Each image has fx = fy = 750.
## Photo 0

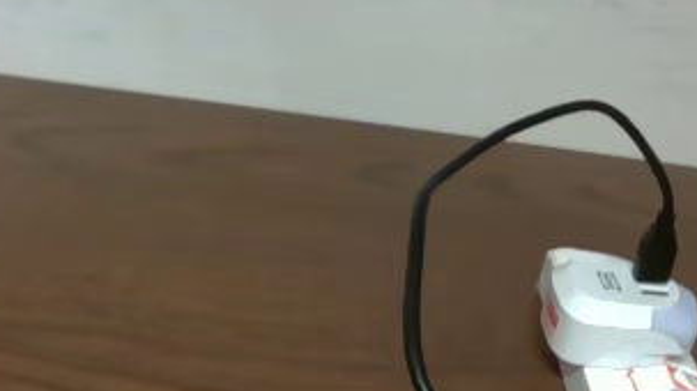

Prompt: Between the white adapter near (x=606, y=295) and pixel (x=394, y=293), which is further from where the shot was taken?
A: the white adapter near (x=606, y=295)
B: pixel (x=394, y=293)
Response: B

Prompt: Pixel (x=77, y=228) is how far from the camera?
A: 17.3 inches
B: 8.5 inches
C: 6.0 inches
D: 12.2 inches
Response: A

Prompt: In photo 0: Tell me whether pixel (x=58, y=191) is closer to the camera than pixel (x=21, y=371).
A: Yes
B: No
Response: B

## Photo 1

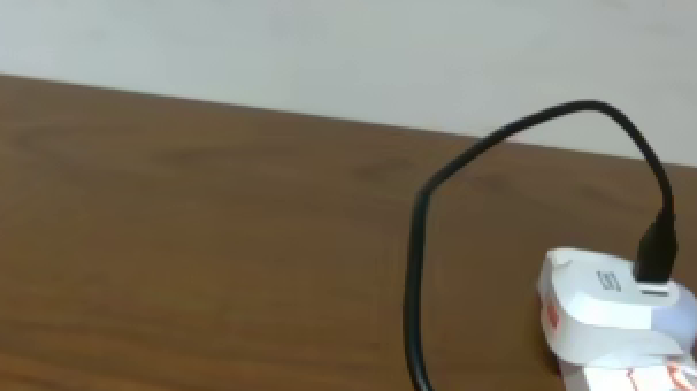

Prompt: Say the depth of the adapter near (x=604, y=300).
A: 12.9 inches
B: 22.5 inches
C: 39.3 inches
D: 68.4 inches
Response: A

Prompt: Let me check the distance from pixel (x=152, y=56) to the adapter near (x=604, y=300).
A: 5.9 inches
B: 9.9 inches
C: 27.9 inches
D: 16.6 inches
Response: D

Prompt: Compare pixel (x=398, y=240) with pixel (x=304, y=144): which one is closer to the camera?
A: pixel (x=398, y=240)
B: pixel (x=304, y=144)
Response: A

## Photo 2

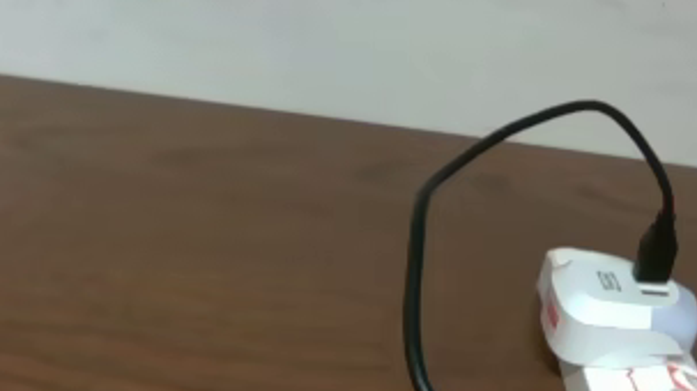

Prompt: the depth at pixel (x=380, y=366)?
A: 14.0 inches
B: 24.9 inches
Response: A

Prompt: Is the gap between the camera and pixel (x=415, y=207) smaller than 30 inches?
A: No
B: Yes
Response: B

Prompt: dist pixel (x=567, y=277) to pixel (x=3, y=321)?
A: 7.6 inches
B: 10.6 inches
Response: B

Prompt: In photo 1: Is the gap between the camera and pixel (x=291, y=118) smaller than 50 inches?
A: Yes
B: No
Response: A

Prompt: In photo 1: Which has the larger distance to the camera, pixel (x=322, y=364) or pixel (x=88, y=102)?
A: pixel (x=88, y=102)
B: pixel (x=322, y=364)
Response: A

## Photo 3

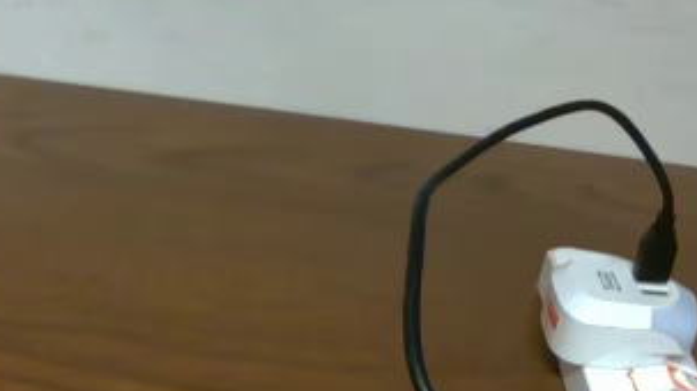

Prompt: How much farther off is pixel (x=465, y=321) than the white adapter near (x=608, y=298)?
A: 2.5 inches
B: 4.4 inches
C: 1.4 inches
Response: A

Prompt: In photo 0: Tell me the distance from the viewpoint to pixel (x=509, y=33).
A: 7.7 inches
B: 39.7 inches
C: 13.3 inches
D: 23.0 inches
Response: D

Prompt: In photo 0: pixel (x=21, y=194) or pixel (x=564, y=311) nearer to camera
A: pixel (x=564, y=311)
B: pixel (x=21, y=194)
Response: A

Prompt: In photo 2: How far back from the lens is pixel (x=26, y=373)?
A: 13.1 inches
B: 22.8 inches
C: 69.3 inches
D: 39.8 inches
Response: A

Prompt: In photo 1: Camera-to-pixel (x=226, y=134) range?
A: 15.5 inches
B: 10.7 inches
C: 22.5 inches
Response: C

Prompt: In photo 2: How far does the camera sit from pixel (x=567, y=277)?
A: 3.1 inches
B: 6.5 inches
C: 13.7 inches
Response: C

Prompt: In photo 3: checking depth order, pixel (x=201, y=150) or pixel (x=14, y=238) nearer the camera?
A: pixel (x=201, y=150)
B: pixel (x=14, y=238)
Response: B

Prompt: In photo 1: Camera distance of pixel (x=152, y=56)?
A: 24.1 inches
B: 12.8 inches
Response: A

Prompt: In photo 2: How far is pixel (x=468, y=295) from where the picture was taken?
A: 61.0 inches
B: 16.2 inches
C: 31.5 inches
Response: B

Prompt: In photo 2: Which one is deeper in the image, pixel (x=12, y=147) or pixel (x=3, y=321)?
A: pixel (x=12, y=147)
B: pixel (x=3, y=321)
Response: A

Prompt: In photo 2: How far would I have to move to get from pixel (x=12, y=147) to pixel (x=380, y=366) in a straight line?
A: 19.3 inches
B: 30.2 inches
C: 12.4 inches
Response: C

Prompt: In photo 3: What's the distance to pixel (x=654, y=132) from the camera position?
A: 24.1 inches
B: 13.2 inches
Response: A

